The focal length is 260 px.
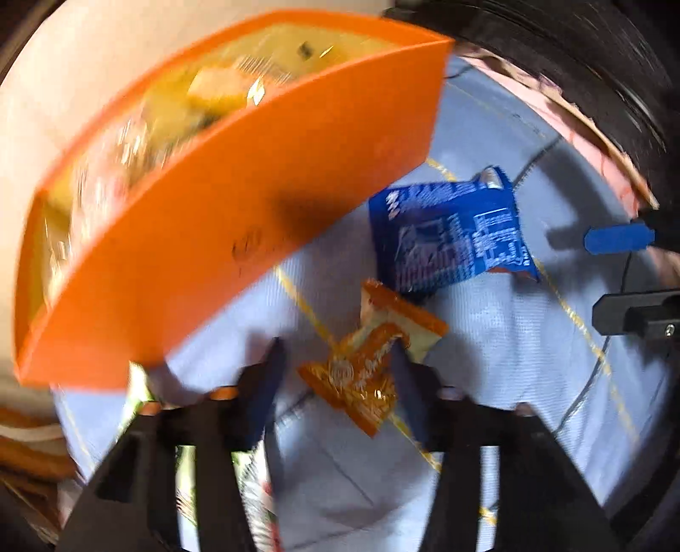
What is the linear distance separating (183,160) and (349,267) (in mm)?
122

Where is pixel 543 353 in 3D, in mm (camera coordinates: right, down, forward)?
(146, 52, 136)

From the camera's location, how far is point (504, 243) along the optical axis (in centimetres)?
12.3

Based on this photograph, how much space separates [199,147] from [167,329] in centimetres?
11.1

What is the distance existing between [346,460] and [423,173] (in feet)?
0.70

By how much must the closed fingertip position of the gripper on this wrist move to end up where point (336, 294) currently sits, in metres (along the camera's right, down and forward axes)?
(0.000, -0.026, 0.036)

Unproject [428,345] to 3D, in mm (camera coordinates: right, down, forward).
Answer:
(51, 37, 136)

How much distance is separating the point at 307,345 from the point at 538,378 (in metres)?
0.16

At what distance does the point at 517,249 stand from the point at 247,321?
6.81 inches

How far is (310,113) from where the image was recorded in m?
0.09

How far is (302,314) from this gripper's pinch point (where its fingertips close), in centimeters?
4.2

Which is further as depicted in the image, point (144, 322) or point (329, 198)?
point (329, 198)

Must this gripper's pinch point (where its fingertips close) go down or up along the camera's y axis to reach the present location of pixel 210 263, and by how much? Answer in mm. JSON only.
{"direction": "up", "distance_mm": 43}

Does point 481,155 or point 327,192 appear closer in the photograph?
point 327,192

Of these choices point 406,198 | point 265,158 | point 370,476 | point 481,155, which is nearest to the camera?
point 265,158

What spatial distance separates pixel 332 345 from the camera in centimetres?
15.5

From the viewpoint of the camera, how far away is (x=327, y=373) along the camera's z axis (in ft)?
0.42

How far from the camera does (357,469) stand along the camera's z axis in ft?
0.42

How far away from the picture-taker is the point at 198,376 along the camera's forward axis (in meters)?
0.15

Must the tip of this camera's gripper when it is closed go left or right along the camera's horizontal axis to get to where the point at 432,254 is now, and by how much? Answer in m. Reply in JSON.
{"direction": "right", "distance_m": 0.055}

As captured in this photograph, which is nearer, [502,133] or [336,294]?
[336,294]

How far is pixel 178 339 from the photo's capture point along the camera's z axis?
0.15 meters

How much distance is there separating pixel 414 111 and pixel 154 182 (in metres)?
0.14

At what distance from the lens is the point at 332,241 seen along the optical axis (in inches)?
7.01

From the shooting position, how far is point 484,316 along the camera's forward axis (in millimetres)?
151

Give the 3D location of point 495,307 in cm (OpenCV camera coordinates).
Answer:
(10.6, 1.9, 15.2)

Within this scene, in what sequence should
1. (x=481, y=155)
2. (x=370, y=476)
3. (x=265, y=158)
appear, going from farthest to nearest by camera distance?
1. (x=481, y=155)
2. (x=370, y=476)
3. (x=265, y=158)
